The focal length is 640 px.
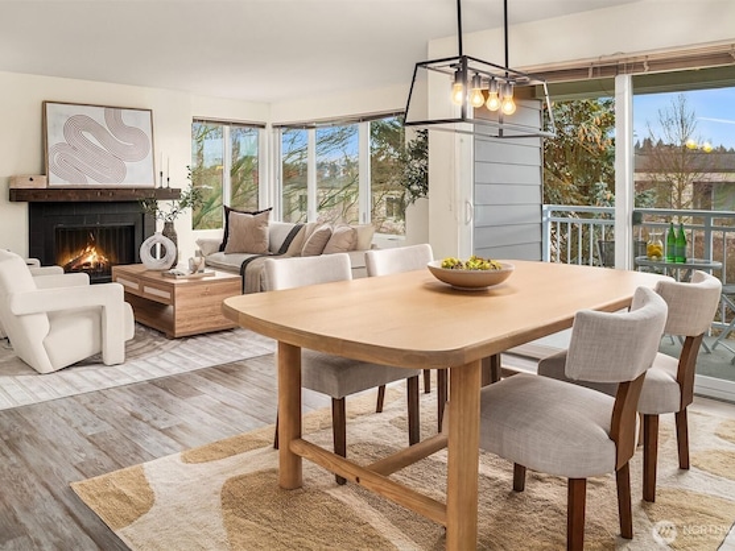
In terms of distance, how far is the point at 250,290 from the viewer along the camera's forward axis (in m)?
6.38

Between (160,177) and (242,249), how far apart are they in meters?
1.42

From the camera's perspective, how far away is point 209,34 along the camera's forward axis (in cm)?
509

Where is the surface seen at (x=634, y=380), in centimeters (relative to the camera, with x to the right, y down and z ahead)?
(78, 31, 191)

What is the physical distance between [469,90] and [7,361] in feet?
12.0

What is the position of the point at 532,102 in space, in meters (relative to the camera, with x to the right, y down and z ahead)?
(1.42, -1.49, 5.57)

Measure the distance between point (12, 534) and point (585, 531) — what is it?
6.44ft

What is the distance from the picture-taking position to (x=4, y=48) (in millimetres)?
5486

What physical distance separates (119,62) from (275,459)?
4.85m

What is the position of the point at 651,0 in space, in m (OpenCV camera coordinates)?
(1.76, -1.71, 4.03)

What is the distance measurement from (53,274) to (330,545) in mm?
4058

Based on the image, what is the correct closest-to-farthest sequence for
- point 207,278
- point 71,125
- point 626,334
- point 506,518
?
1. point 626,334
2. point 506,518
3. point 207,278
4. point 71,125

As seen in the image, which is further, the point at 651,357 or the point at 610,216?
the point at 610,216

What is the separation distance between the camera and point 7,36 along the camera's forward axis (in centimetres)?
509

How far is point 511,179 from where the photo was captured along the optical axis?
539 centimetres

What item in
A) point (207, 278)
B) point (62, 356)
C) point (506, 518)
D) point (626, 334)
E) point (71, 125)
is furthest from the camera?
point (71, 125)

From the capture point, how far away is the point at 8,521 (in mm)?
2234

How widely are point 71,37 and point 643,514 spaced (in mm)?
5240

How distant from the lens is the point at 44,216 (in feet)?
22.6

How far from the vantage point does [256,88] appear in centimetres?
766

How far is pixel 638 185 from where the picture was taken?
429cm

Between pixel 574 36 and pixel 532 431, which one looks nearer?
pixel 532 431

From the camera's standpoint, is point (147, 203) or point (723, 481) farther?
point (147, 203)
